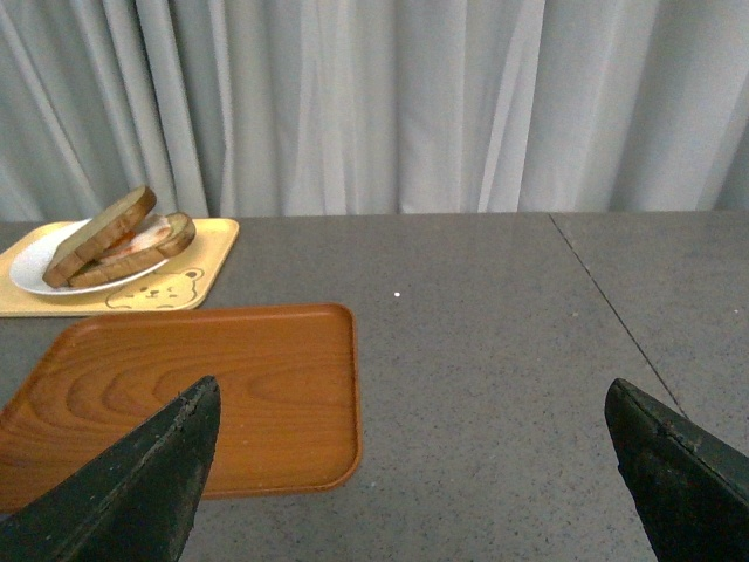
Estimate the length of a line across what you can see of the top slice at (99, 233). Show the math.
Physical span ≈ 15.6 cm
Edge pixels: (44, 278), (151, 191)
Span in pixels = sqrt((151 - 44)^2 + (278 - 191)^2) = 138 px
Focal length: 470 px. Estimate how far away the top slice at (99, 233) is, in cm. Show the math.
Distance = focal length * physical span / span in pixels = 470 * 15.6 / 138 = 53.1 cm
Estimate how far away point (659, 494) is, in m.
0.08
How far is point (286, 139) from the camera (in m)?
0.66
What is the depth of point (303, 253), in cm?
63.8
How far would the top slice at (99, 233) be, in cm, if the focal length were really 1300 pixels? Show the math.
Distance = focal length * physical span / span in pixels = 1300 * 15.6 / 138 = 147.0 cm
